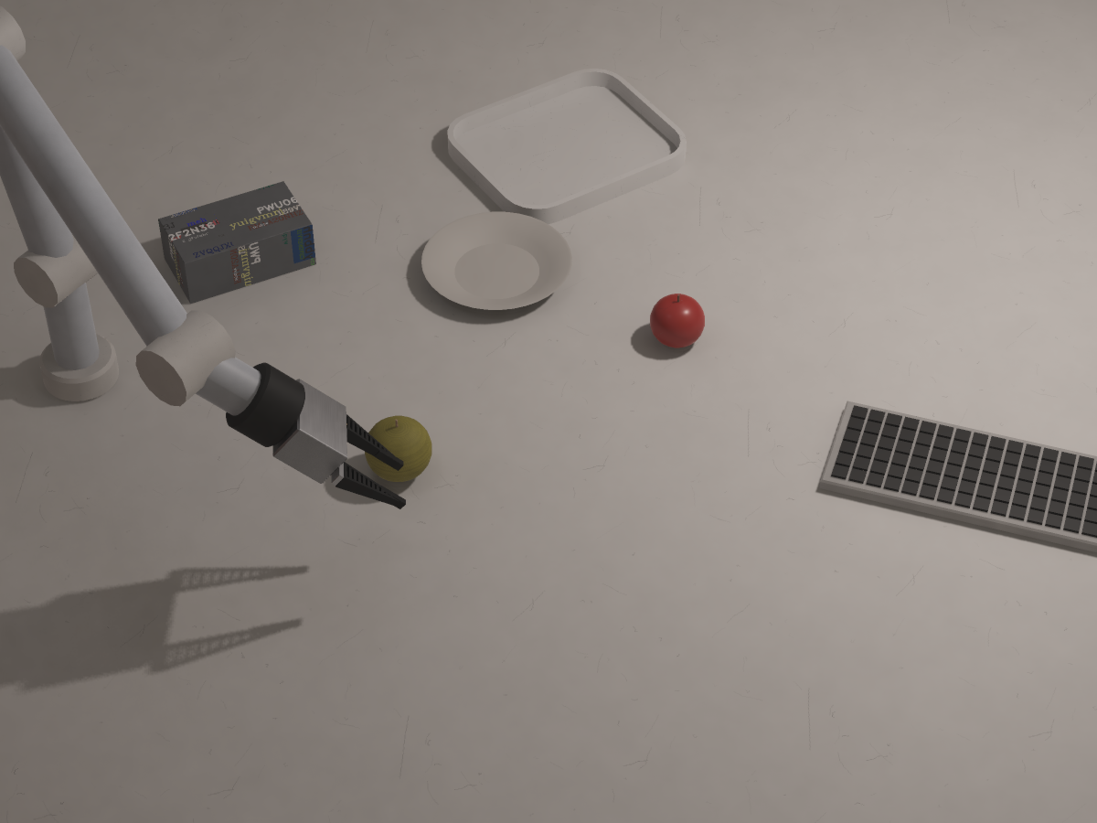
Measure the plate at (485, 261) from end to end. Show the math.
Real size ~ 17.6 cm
Endpoints: (421, 261), (571, 261)
Size in pixels = 571 - 421 = 150 px
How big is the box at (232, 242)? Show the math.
Real size ~ 17.3 cm
Endpoints: (167, 263), (308, 219)
Size in pixels = sqrt((308 - 167)**2 + (263 - 219)**2) = 148 px
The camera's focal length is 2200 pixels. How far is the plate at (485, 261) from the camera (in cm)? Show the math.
Distance from the camera = focal length * real size / size in pixels = 2200 * 17.6 / 150 = 258.1 cm
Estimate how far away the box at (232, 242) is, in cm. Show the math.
Distance from the camera = focal length * real size / size in pixels = 2200 * 17.3 / 148 = 257.2 cm
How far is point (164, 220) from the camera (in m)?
2.576
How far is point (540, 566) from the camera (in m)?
2.276
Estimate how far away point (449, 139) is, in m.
2.747
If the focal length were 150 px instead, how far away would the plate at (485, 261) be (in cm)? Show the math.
Distance from the camera = focal length * real size / size in pixels = 150 * 17.6 / 150 = 17.6 cm
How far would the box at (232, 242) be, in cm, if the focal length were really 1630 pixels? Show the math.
Distance from the camera = focal length * real size / size in pixels = 1630 * 17.3 / 148 = 190.5 cm
